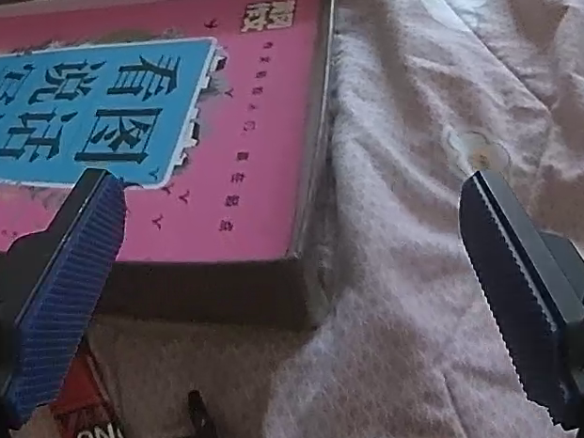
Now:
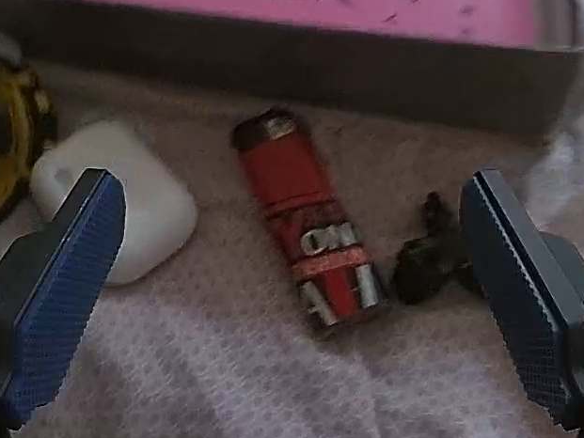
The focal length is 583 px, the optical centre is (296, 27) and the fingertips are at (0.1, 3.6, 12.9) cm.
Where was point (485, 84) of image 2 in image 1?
[229, 289]
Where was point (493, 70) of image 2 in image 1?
[230, 279]
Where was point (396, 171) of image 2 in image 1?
[164, 372]
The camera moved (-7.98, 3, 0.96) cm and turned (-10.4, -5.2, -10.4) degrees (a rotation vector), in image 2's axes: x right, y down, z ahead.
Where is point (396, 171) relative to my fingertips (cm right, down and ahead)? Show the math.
Match in image 1: (164, 372)
Lens distortion: too large to triangulate
Depth by eye ≈ 18.4 cm
Right of the camera ≈ 3.2 cm
Down from the camera ≈ 4.7 cm
Offset = (right, down, depth) - fingertips = (3.2, 4.7, 18.4) - (0.1, 3.6, 12.9) = (3.1, 1.1, 5.5) cm
Between the fingers? no
